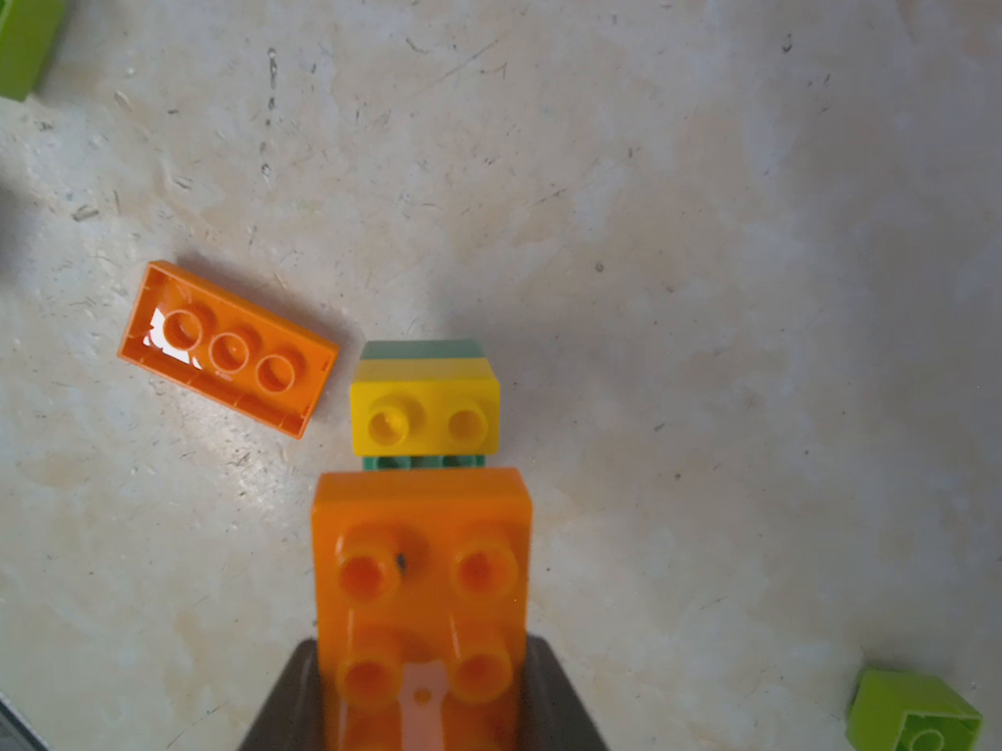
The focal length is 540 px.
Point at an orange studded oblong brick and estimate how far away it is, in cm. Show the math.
Position in the image: (423, 539)
Endpoints: (318, 630), (524, 630)
Apparent size = 524 - 318 = 206 px
Physical size: about 2.9 cm
Depth = focal length * physical size / apparent size = 540 * 2.9 / 206 = 7.6 cm
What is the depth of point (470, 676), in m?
0.08
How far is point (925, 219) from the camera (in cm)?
18.3
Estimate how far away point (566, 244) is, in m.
0.18
